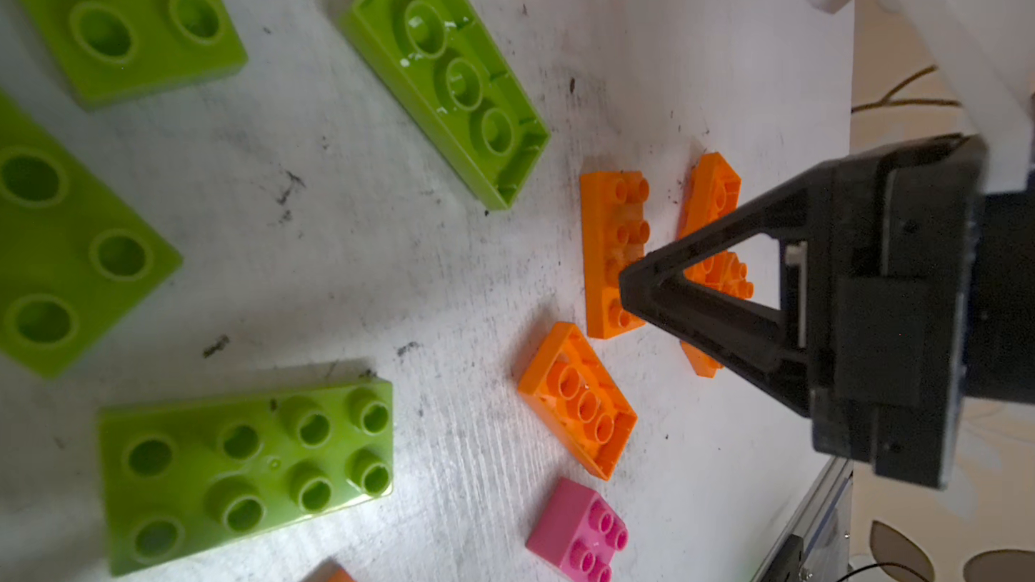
### Is the 5 centimetres finger gap wide enough to fit one of the lime-green bricks? Yes or no?
yes

### which way does the lime-green bricks need to move to get to the pink brick at (x=578, y=538)? left or right?
right

### Depth relative to the camera, the lime-green bricks vs the pink brick at (x=578, y=538): closer or farther?
closer

